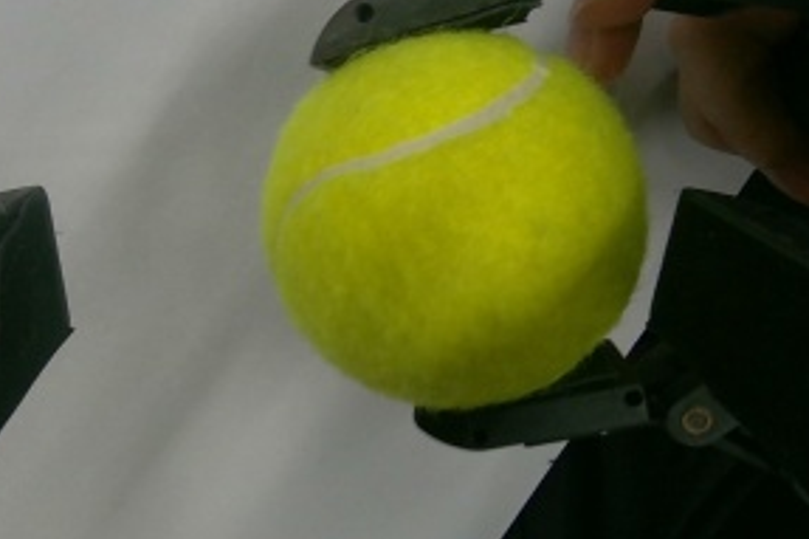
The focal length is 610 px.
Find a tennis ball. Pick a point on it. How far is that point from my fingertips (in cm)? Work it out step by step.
Where the fingertips would meet: at (359, 222), depth ≈ 10.8 cm
Tennis ball: at (455, 227), depth ≈ 8.5 cm
Ahead = object depth - fingertip depth = 8.5 - 10.8 = -2.3 cm
Right of the fingertips ≈ 1.2 cm
Down from the fingertips ≈ 0.2 cm
Distance = sqrt(ahead^2 + right^2 + down^2) = sqrt((-2.3)^2 + 1.2^2 + 0.2^2) = 2.6 cm
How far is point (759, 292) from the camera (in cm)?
7.4
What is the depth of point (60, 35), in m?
0.16
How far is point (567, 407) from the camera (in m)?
0.11
